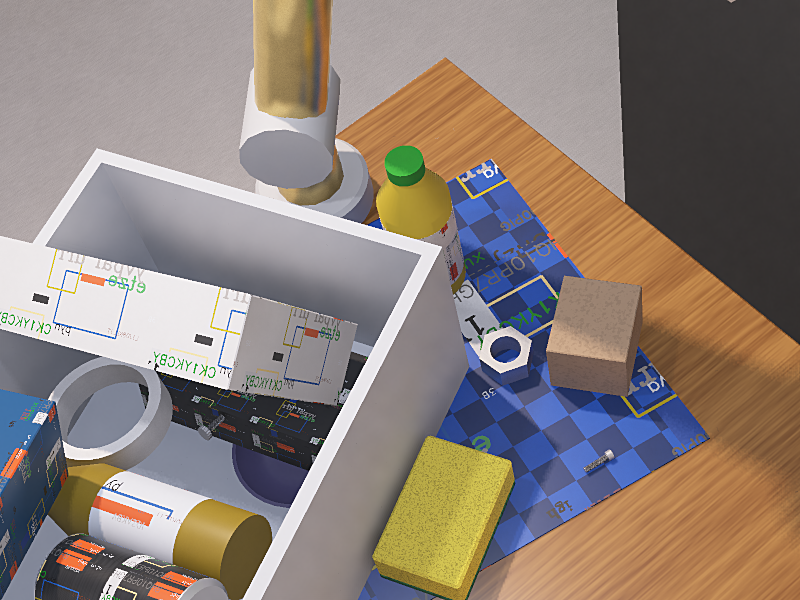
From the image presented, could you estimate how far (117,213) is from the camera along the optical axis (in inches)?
45.39

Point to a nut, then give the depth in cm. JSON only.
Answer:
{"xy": [503, 343], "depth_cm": 115.2}

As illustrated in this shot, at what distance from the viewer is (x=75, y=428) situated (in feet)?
3.871

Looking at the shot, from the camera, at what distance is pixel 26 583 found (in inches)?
43.66

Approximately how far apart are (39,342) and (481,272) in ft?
1.208

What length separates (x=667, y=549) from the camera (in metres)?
1.047

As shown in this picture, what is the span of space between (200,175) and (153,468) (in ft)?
3.570

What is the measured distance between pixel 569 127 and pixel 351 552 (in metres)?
1.216

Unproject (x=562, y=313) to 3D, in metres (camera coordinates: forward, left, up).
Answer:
(1.106, -0.126, -0.011)

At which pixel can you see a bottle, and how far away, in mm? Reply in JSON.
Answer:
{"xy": [420, 207], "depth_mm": 1099}

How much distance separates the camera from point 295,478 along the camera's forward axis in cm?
111.8

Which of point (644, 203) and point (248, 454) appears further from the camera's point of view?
point (644, 203)

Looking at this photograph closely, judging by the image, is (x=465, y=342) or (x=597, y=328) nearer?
(x=597, y=328)

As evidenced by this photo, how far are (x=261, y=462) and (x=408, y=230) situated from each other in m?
0.218

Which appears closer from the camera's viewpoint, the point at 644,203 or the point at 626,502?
the point at 626,502

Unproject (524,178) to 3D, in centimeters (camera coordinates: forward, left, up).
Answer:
(125.5, -11.0, 10.7)

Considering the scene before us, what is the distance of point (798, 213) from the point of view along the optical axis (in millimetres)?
1463

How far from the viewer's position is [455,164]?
4.185 ft

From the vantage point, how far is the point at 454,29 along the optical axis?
7.426 feet
